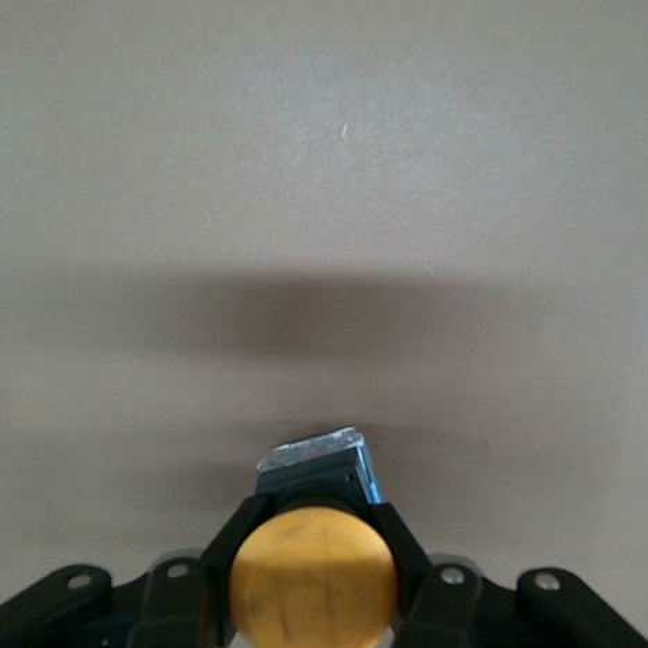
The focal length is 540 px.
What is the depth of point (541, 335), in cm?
19.7
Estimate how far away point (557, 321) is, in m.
0.196
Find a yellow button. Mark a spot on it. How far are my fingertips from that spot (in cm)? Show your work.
Where the fingertips would meet: at (323, 530), depth ≈ 16.4 cm
Yellow button: at (314, 572), depth ≈ 11.6 cm
Ahead = object depth - fingertip depth = 11.6 - 16.4 = -4.8 cm
Right of the fingertips ≈ 0.1 cm
Down from the fingertips ≈ -0.8 cm
Total distance = √(ahead² + right² + down²) = √((-4.8)² + 0.1² + (-0.8)²) = 4.9 cm
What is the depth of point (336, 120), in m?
0.183
